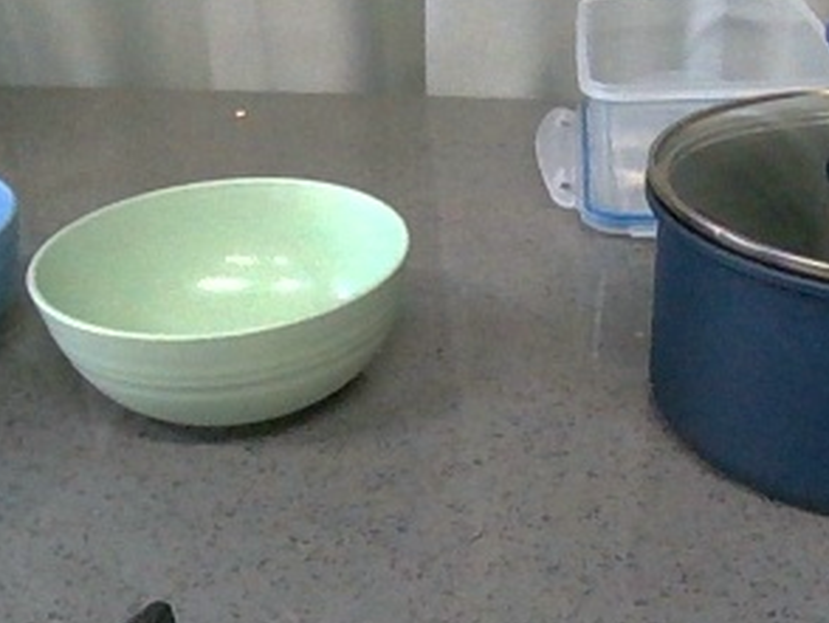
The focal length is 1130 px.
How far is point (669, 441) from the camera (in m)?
0.405
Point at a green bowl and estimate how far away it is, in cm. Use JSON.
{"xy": [212, 300], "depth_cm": 47.0}
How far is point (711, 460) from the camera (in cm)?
38.7
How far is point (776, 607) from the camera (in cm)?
32.9
